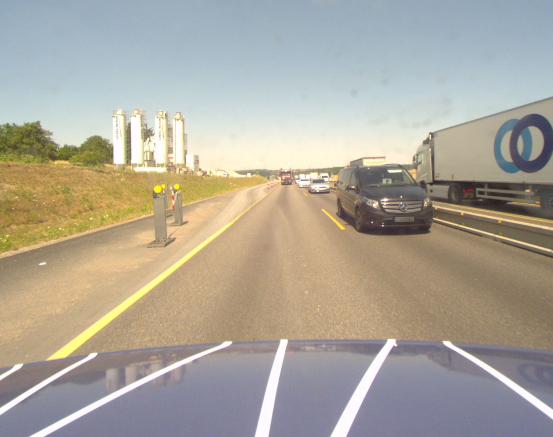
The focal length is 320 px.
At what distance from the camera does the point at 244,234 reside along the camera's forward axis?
963 centimetres

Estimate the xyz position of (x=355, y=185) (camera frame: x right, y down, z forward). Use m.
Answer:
(2.94, -1.25, 11.76)

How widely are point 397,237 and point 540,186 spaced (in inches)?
226

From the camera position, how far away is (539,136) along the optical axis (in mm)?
9910

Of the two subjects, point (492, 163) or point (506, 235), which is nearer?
point (506, 235)

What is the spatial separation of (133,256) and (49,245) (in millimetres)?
4570

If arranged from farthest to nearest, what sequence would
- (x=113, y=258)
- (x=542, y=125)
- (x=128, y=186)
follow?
(x=128, y=186), (x=542, y=125), (x=113, y=258)

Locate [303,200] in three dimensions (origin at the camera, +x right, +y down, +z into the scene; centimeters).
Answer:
(194, -139, 2284)

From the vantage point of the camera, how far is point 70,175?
1979cm

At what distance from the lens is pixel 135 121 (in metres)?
75.5

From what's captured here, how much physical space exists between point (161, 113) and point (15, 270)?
79789mm

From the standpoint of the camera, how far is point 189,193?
1314 inches

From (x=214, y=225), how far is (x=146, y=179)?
20757mm

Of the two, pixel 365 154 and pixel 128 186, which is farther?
pixel 365 154

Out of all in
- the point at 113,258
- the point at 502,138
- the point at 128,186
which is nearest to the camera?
the point at 113,258

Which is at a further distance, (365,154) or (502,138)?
(365,154)

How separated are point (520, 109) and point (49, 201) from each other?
66.3 feet

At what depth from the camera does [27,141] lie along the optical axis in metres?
78.8

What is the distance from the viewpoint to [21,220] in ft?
42.9

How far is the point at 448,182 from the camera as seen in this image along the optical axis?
1593cm

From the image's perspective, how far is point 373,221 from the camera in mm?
9539

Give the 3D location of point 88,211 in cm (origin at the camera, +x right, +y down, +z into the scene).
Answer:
(-984, -45, 1692)

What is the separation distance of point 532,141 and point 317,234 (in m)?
7.94
